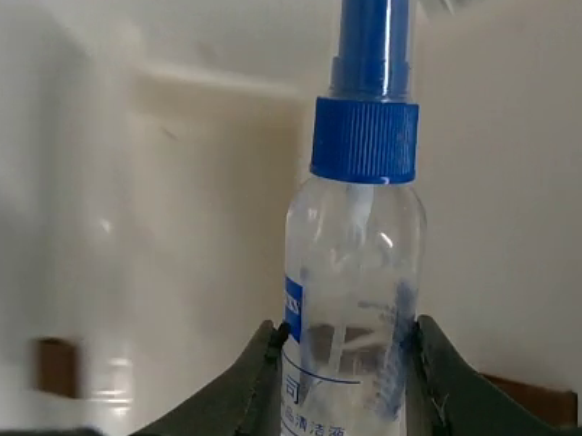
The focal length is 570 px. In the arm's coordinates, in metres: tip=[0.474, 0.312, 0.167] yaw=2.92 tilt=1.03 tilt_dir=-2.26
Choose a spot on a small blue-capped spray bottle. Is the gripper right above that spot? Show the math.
Small blue-capped spray bottle: pixel (355, 222)
Where the gripper would land: (136, 295)
Error right in the picture ≈ -0.015 m (measured parallel to the ground, though from here the point appears right of the landing spot)
Error up in the picture ≈ 0.026 m
Picture right, in the arm's axes = (cos(yaw), sin(yaw)) = (cos(2.92), sin(2.92)) = (-0.976, 0.220)
Picture up, in the arm's axes = (-sin(yaw), cos(yaw)) = (-0.220, -0.976)
Move = error right × picture right + error up × picture up = -0.015 × (-0.976, 0.220) + 0.026 × (-0.220, -0.976) = (0.009, -0.029) m
New position = tip + move = (0.474, 0.312) + (0.009, -0.029) = (0.483, 0.283) m
Length of the move = √(0.009² + (-0.029)²) = 0.030 m
Lined up (within 0.02 m)? 0.030 ≥ 0.02, so no
